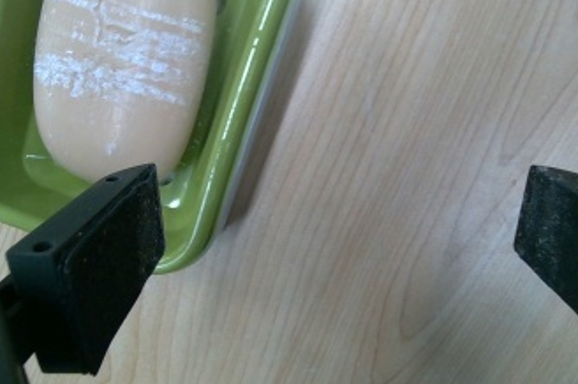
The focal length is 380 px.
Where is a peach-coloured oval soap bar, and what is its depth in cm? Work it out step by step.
Position in the image: (129, 11)
Edges: (34, 72), (205, 72)
Size in pixels = 205 − 34 = 171 px
Actual size ≈ 5.6 cm
Distance from the camera = focal length × actual size ÷ size in pixels = 380 × 5.6 ÷ 171 = 12.4 cm
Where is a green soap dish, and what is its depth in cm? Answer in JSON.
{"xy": [18, 187], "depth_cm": 14.4}
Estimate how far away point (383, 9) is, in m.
0.147
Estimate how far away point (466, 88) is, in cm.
15.1
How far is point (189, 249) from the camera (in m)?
0.132
